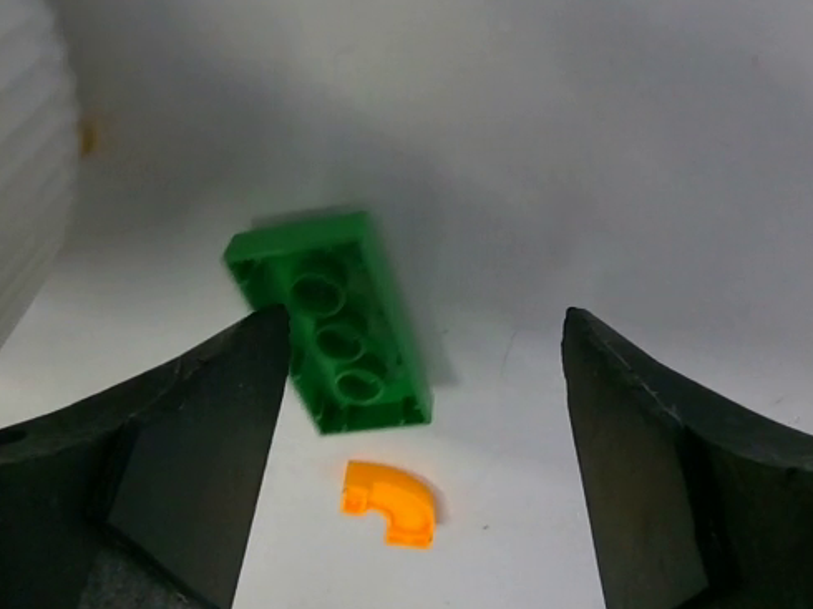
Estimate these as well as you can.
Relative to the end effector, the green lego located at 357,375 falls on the left.
